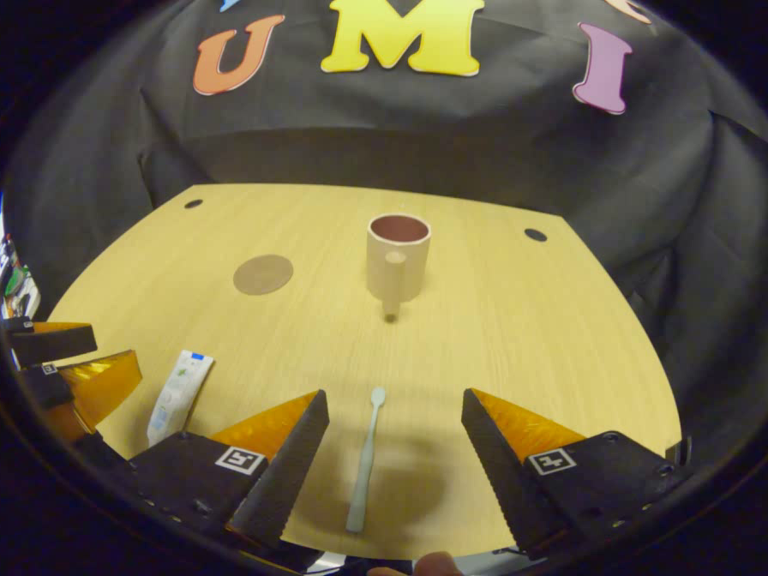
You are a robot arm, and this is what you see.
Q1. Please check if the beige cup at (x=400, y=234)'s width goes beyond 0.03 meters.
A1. Yes.

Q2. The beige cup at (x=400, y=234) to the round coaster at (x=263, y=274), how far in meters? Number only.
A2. 0.214

